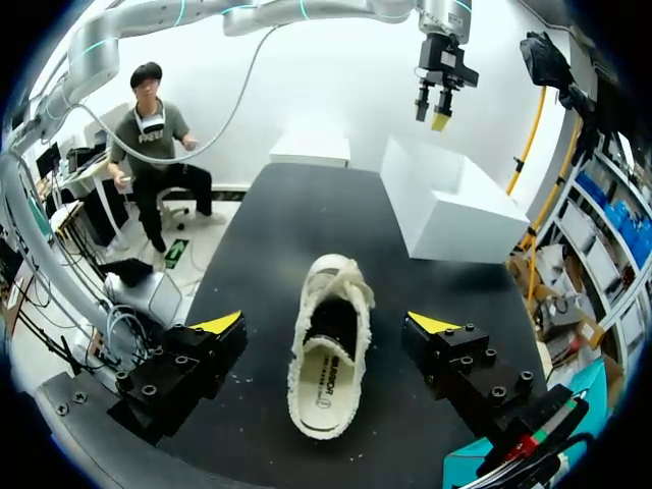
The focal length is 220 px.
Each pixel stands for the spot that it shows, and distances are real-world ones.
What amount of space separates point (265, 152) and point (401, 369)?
159.5 cm

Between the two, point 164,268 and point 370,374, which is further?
point 164,268

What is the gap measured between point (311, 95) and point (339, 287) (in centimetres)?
138.0

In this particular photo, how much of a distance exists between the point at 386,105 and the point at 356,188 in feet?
3.383

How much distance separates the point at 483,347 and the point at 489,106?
1814 millimetres

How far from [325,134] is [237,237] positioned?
1.239m

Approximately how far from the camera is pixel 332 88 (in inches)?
45.04

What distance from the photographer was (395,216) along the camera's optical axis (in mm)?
514

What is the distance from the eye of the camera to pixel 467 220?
0.340 metres

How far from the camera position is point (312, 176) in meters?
0.622

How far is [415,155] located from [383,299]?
0.513m

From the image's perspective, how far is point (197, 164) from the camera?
150.2 centimetres

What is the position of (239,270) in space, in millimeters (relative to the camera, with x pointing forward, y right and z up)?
(352, -153, -50)

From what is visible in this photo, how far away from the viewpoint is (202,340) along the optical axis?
68 mm

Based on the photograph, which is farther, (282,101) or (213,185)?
(213,185)

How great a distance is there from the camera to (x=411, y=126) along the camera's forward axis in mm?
1287

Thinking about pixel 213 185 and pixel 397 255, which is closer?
pixel 397 255

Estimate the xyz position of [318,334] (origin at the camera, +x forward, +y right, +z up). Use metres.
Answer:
(0.210, -0.010, -0.097)

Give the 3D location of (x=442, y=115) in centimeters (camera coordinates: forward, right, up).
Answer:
(27.5, 19.0, 20.9)

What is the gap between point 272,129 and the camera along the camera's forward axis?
53.26 inches

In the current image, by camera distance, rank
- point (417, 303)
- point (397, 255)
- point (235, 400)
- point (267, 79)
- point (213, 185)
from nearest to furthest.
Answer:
point (235, 400) < point (417, 303) < point (397, 255) < point (267, 79) < point (213, 185)

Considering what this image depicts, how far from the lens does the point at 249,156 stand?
4.890 feet

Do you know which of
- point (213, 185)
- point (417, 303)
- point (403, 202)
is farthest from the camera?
point (213, 185)
